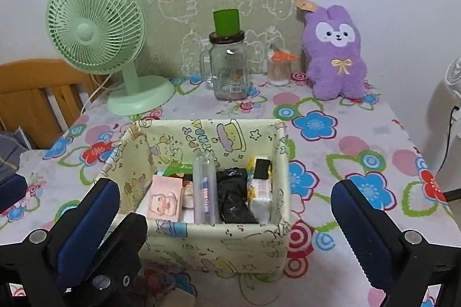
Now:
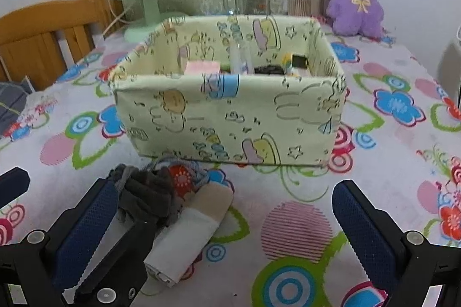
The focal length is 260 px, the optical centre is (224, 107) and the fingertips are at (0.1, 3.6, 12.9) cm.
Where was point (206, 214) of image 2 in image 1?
out of view
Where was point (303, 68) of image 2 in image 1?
[264, 178]
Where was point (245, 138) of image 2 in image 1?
[202, 258]
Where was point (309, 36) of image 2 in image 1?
[274, 138]
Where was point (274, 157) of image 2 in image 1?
[231, 269]
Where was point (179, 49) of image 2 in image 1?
[149, 149]
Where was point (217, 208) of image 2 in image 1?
out of view
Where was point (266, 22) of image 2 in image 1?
[229, 127]
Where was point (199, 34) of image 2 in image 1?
[166, 137]
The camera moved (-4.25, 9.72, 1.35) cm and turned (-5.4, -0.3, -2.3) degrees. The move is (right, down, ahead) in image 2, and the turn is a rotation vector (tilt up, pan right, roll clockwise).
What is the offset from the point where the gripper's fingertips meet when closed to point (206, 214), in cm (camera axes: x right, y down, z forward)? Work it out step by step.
In image 1: out of view, so can't triangulate
Estimated depth ≈ 19.1 cm
Right of the camera ≈ -1.5 cm
Down from the camera ≈ 8.3 cm
Offset = (right, down, depth) - fingertips = (-1.5, 8.3, 19.1) - (0.1, 3.6, 12.9) = (-1.6, 4.7, 6.2) cm
Between the fingers? no
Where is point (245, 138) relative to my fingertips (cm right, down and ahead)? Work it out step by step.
In image 1: (202, 258)
Lens distortion: too large to triangulate
Estimated depth ≈ 21.9 cm
Right of the camera = (x - centre x) * depth / focal length = (245 - 224) * 21.9 / 260 = 1.8 cm
Down from the camera = (y - centre y) * depth / focal length = (138 - 107) * 21.9 / 260 = 2.6 cm
Offset = (right, down, depth) - fingertips = (1.8, 2.6, 21.9) - (0.1, 3.6, 12.9) = (1.7, -1.0, 9.0) cm
Between the fingers? no
